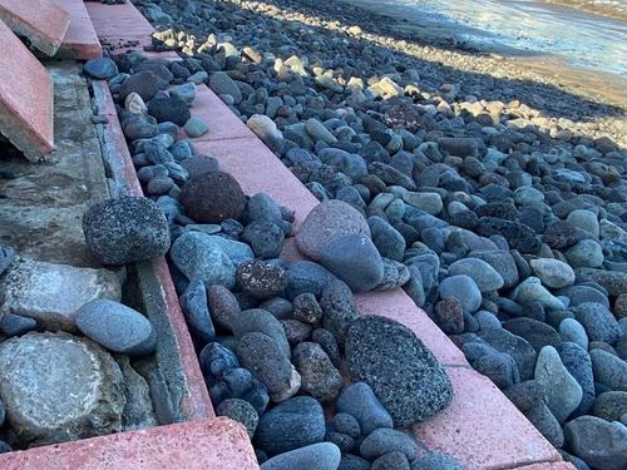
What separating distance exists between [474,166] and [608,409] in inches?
92.3

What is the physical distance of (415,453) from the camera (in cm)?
164

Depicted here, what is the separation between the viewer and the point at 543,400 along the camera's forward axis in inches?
85.8

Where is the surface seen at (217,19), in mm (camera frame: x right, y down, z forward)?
(-1041, -2304, 7185)

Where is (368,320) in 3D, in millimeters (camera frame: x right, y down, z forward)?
(143, 237, 1963)

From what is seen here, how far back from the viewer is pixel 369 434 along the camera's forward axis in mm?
1726

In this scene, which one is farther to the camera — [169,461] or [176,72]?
[176,72]

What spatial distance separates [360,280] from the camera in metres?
2.25

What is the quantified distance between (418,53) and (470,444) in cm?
815

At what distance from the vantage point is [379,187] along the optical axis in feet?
11.6

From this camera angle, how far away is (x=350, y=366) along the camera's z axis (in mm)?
1907

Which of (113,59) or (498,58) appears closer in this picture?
(113,59)

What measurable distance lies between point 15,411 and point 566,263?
2.63 m

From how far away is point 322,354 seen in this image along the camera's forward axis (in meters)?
1.89

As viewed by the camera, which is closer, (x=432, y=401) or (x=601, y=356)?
(x=432, y=401)

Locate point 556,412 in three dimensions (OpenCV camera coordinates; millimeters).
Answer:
(734, 547, 2242)

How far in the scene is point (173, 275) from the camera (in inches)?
80.6

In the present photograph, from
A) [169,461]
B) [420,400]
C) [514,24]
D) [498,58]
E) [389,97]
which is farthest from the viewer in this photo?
[514,24]

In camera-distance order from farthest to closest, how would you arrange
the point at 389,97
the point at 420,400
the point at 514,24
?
the point at 514,24
the point at 389,97
the point at 420,400

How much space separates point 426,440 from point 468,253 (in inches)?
59.0

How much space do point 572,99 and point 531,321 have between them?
6.27m

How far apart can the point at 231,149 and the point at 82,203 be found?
3.85ft

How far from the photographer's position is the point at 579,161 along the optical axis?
562 cm
